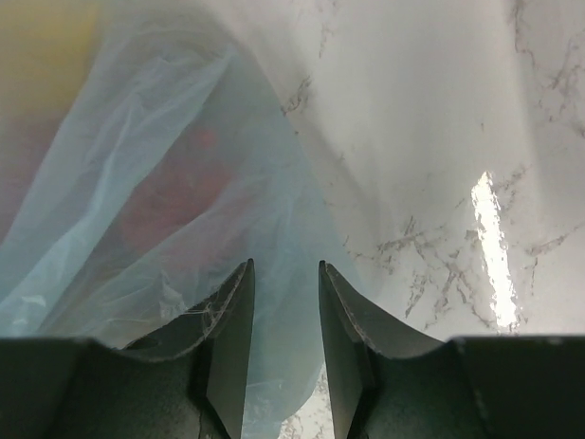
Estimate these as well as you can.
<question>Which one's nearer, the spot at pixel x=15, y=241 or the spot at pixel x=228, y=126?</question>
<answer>The spot at pixel x=15, y=241</answer>
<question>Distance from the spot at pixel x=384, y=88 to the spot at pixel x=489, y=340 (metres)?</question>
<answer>0.167 metres</answer>
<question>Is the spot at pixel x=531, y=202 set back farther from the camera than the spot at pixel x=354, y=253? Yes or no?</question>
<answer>No</answer>
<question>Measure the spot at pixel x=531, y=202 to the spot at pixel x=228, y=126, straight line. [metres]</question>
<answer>0.151 metres</answer>
